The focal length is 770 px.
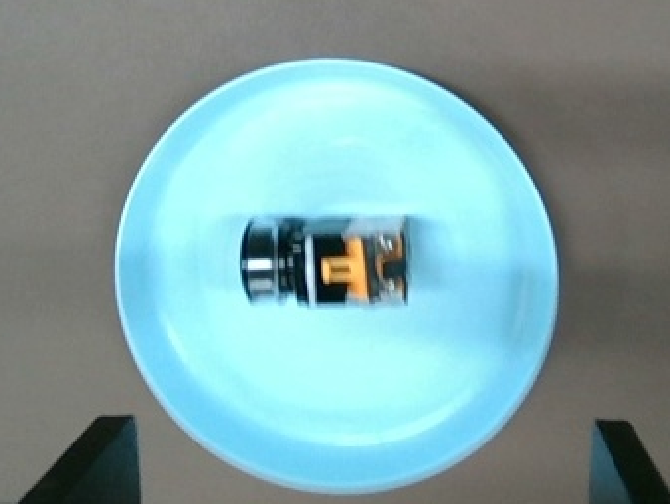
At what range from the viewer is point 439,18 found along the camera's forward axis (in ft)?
1.01

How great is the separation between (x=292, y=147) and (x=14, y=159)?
126 millimetres

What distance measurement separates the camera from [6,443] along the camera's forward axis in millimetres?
388

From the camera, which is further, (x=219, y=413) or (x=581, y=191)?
(x=219, y=413)

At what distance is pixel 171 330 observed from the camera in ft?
1.16

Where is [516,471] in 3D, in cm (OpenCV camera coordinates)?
(8.3, 9.9, 35.4)

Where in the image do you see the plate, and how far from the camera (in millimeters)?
(199, 364), 357 millimeters

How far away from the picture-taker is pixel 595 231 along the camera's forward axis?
322 millimetres

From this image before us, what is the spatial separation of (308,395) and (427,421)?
0.05m

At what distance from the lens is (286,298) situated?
13.55 inches

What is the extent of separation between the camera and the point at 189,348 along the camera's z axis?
356 millimetres

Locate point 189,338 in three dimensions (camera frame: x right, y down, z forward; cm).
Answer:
(-6.4, 3.7, 35.5)

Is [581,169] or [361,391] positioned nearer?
[581,169]

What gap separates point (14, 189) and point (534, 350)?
9.40 inches

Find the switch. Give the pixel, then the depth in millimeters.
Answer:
(330, 262), 305 millimeters

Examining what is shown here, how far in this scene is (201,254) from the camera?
34.4 cm

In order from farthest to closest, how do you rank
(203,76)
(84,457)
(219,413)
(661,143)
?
(219,413), (203,76), (661,143), (84,457)

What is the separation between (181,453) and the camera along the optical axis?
0.38 m

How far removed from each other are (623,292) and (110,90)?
23.9 cm
